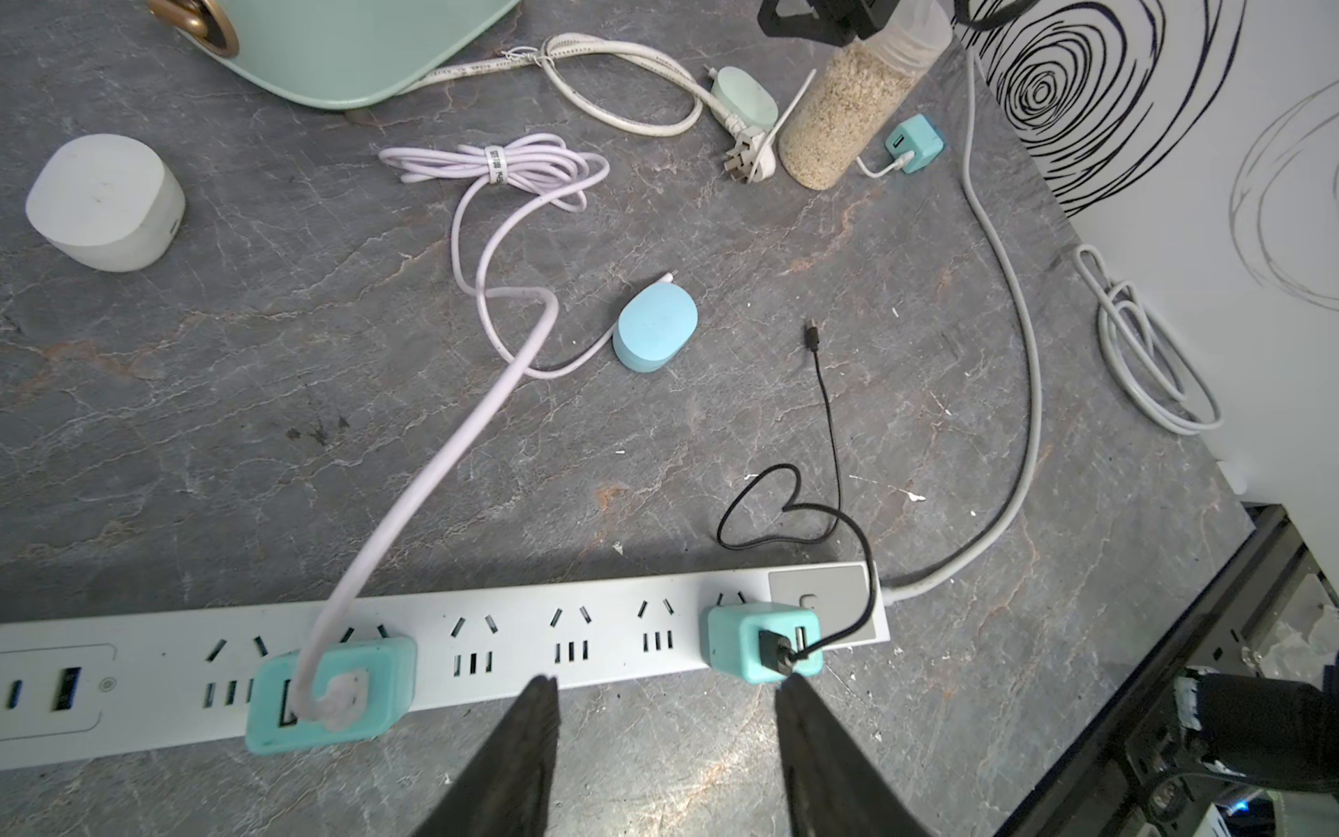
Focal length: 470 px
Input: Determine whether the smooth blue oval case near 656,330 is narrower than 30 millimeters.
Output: no
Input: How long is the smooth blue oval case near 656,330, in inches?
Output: 2.4 inches
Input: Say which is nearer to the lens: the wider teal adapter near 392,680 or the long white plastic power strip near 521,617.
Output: the wider teal adapter
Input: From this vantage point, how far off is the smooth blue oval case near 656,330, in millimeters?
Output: 291 millimeters
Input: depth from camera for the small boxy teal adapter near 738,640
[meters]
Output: 0.200 meters
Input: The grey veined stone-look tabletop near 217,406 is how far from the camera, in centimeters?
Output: 22.6 centimeters
